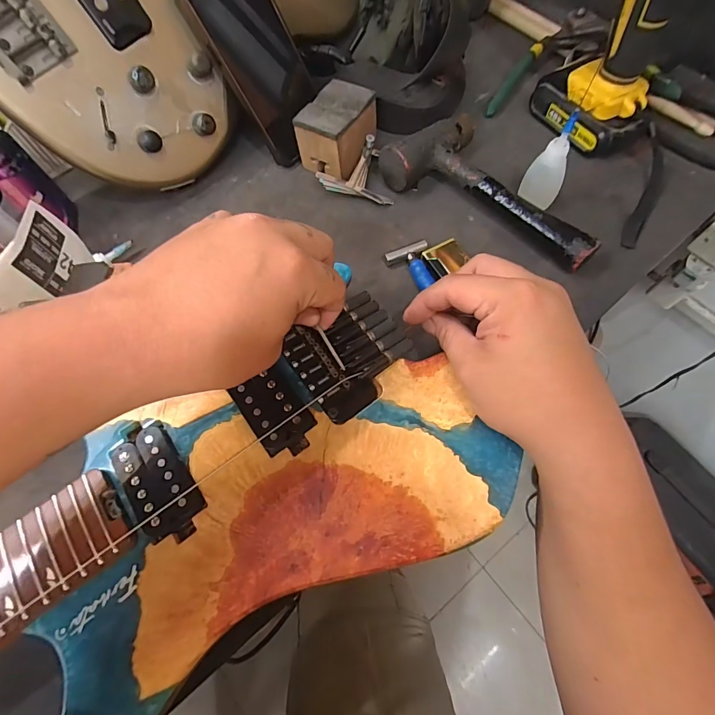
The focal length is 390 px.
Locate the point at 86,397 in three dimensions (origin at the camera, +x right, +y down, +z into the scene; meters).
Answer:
(-0.108, 0.016, 0.153)

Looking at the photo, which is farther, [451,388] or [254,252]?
[451,388]

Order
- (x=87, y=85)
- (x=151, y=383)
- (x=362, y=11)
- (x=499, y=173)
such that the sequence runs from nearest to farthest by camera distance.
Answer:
(x=151, y=383) → (x=87, y=85) → (x=499, y=173) → (x=362, y=11)

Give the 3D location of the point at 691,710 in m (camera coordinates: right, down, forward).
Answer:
(0.186, 0.196, 0.214)

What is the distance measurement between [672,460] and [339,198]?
2.529ft

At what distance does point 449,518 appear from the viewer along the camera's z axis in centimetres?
23.2

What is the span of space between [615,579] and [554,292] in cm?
17.0

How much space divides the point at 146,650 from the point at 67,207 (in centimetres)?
40.3

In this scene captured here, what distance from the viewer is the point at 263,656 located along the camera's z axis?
852mm

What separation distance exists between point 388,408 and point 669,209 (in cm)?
34.4

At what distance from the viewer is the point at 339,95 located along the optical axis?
14.62 inches

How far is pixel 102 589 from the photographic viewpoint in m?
0.223

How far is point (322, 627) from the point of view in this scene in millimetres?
445

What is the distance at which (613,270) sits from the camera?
0.342 m

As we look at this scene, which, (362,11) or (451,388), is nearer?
(451,388)

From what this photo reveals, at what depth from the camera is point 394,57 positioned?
428 millimetres

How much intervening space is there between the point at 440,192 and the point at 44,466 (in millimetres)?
425

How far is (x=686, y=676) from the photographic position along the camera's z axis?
0.216 meters

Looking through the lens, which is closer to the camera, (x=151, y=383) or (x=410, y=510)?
(x=151, y=383)

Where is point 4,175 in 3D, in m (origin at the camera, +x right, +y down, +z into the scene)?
(-0.290, -0.149, 0.316)

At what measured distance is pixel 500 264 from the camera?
0.254 metres

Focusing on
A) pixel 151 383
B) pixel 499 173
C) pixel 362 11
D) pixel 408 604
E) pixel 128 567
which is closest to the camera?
pixel 151 383

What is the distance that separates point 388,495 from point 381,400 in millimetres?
62
